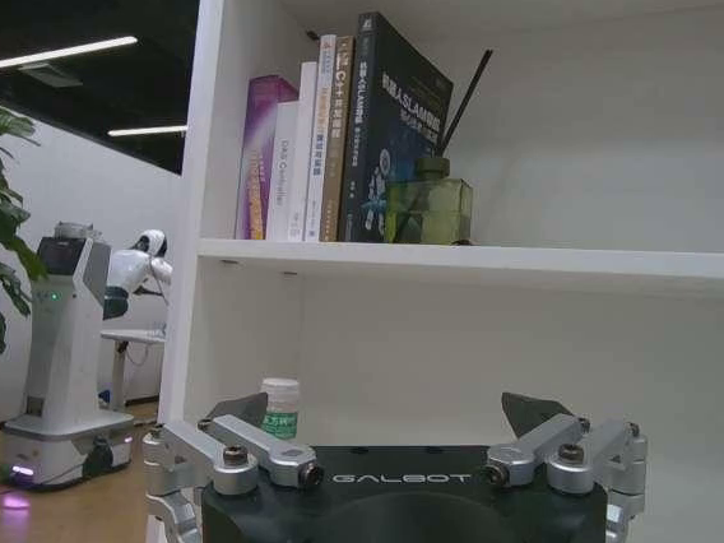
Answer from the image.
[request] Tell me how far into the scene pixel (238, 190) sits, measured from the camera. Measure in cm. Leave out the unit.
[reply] 58.7
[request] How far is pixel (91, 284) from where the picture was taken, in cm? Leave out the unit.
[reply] 257.1
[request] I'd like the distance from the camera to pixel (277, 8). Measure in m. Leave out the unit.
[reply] 0.645
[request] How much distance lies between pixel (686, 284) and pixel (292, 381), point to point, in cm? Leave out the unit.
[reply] 36.9
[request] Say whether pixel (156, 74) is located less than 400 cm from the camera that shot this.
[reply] no
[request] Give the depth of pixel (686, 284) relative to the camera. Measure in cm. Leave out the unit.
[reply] 41.5
